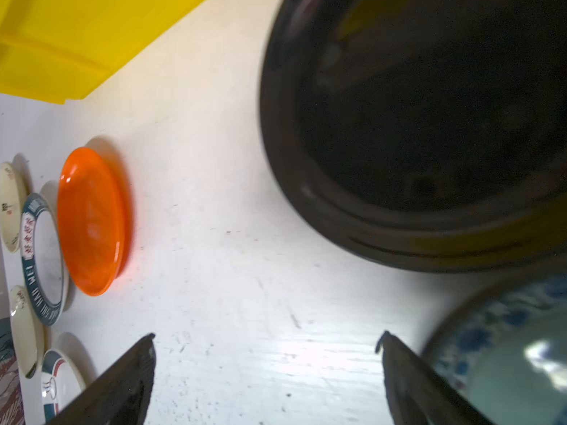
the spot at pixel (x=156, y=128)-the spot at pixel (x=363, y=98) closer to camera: the spot at pixel (x=363, y=98)
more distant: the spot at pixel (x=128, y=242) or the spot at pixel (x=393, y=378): the spot at pixel (x=128, y=242)
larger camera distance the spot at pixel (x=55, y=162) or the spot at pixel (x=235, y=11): the spot at pixel (x=55, y=162)
